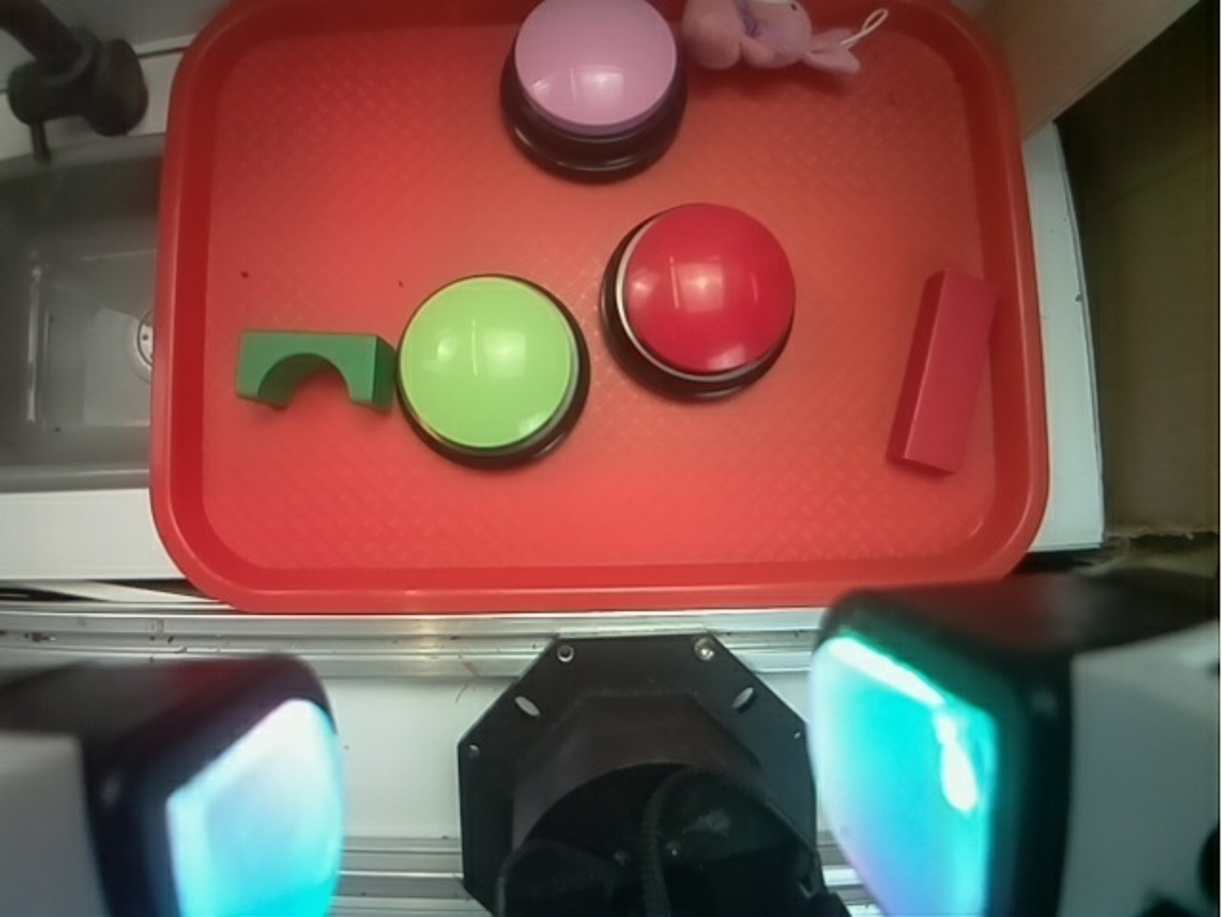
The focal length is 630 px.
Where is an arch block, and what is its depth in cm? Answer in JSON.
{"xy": [314, 369], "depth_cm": 28.4}
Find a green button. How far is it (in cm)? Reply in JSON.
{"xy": [493, 365], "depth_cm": 26.0}
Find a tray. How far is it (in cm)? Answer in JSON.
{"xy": [573, 566], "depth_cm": 29.0}
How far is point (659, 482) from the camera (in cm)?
29.2
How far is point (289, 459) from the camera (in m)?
0.289
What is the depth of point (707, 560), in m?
0.292
